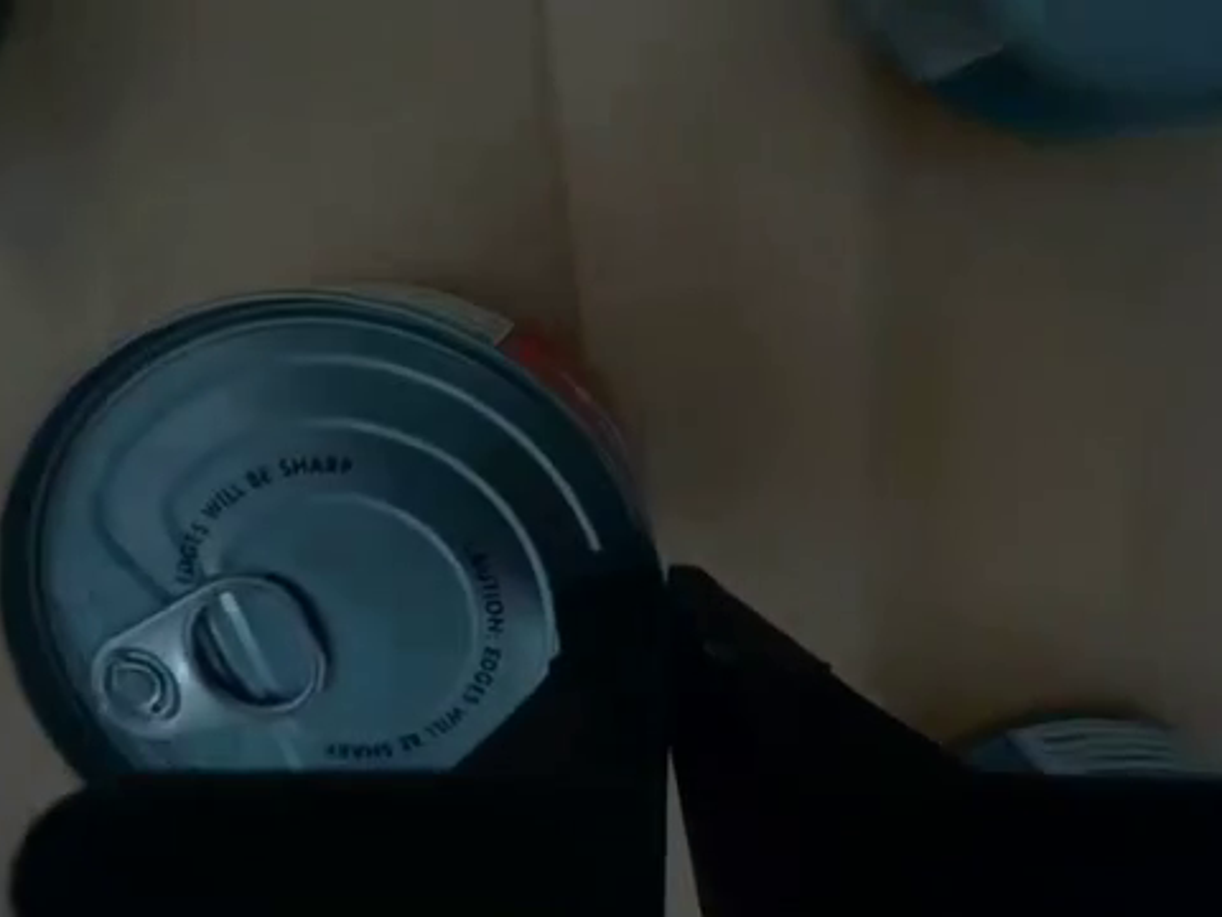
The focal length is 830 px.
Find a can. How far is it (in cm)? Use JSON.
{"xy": [322, 513], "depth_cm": 10.1}
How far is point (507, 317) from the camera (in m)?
0.126
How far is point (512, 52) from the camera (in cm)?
11.6
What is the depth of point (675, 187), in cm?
12.2
